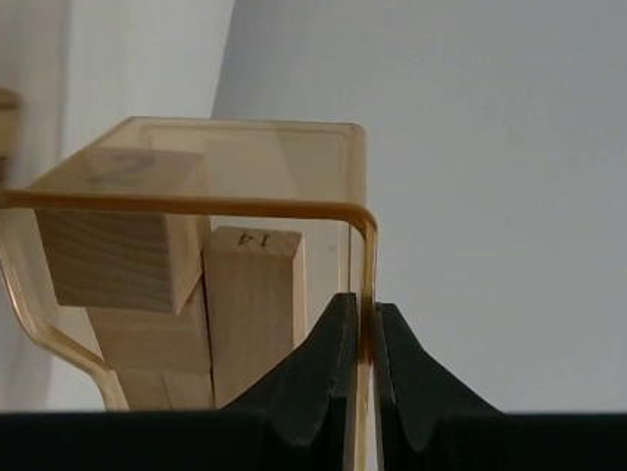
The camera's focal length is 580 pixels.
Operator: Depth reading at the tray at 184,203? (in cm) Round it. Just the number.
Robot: 12
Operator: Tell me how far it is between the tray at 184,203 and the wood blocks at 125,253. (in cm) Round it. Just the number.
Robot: 2
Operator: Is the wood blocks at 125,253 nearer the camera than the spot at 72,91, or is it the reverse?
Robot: wood blocks at 125,253
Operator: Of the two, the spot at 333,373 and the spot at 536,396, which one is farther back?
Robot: spot at 536,396
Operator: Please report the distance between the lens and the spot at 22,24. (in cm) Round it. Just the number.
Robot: 15
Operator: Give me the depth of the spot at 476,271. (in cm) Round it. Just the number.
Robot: 61
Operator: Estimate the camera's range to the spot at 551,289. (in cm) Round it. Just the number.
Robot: 61
